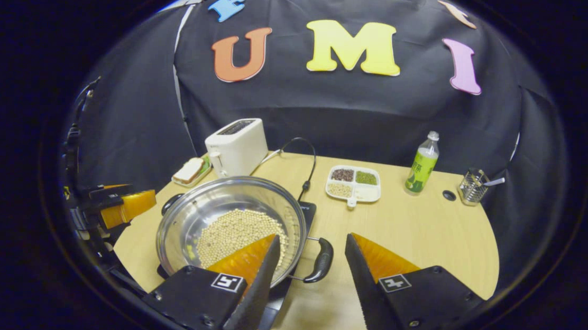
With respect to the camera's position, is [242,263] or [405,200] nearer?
[242,263]

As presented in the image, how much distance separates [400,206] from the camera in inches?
15.33

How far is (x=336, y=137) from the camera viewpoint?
692 mm

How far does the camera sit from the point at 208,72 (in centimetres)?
66.5

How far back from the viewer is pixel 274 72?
61.1 centimetres

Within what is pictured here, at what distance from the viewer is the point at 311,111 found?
66.3 centimetres

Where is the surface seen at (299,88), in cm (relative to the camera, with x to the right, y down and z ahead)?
(1.5, -35.2, 62.5)

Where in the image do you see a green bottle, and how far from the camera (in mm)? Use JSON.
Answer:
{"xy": [422, 164], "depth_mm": 359}

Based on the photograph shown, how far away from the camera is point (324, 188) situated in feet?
1.599

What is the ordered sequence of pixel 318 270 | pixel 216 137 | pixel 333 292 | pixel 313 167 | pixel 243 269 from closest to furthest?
pixel 243 269 < pixel 318 270 < pixel 333 292 < pixel 216 137 < pixel 313 167

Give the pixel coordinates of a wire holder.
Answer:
(471, 188)

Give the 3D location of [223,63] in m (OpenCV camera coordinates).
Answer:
(-0.358, -0.561, 0.625)

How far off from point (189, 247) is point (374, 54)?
848 millimetres

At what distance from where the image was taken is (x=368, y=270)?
0.077m

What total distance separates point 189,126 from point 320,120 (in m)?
0.786

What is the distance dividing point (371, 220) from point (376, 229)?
0.032 metres

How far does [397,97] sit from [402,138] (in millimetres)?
198

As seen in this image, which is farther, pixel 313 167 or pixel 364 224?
pixel 313 167

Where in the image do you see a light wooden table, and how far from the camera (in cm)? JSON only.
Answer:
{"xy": [421, 232], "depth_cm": 29.8}

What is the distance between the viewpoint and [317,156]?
25.62 inches
